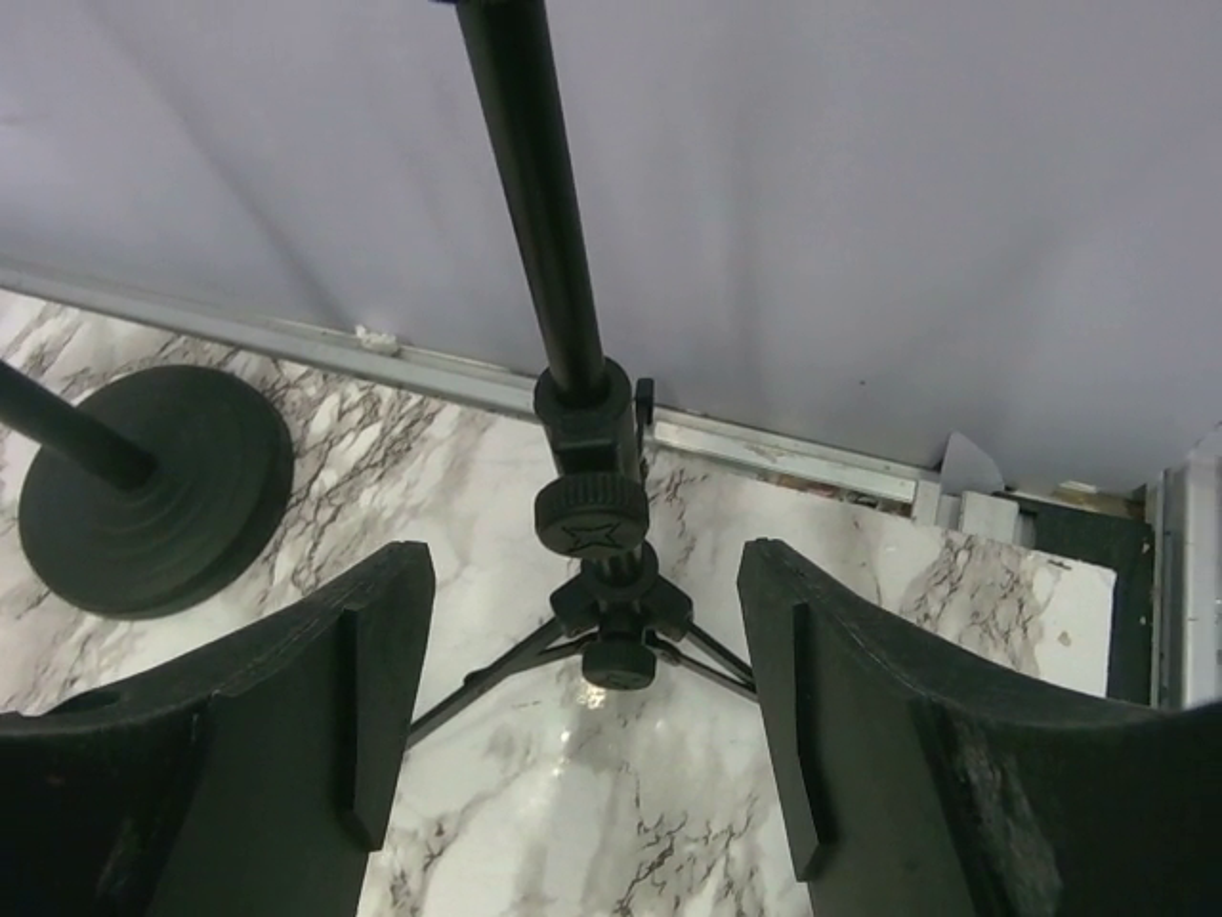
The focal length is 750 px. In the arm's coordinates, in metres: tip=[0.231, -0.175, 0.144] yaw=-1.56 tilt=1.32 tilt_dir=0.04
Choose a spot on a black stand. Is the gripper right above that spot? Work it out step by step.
Black stand: pixel (142, 530)
Going straight down, the gripper lands at: (585, 561)
Error right in the picture ≈ -0.192 m
Error up in the picture ≈ 0.055 m
Picture right, in the arm's axes = (cos(yaw), sin(yaw)) = (cos(-1.56), sin(-1.56)) = (0.011, -1.000)
Picture up, in the arm's axes = (-sin(yaw), cos(yaw)) = (1.000, 0.011)
Move = error right * picture right + error up * picture up = -0.192 * (0.011, -1.000) + 0.055 * (1.000, 0.011) = (0.053, 0.193) m
Target = tip + move = (0.231, -0.175) + (0.053, 0.193) = (0.284, 0.018) m
Length of the move = sqrt(0.053^2 + 0.193^2) = 0.200 m
Lined up (within 0.02 m)? 0.200 >= 0.02, so no
